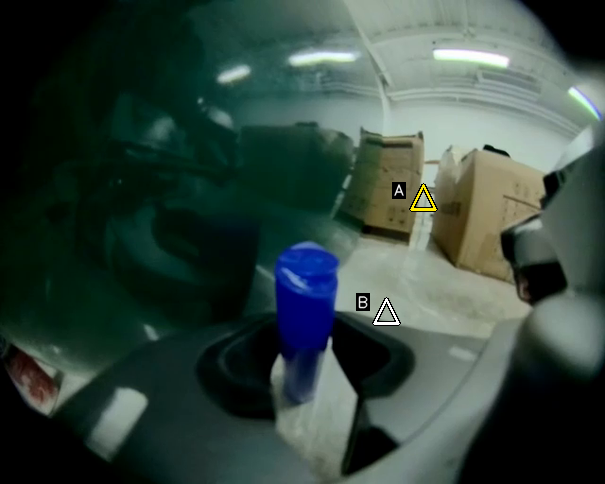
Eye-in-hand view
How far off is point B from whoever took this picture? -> about 9.6 in
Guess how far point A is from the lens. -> about 53.2 in
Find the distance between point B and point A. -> about 70.6 in
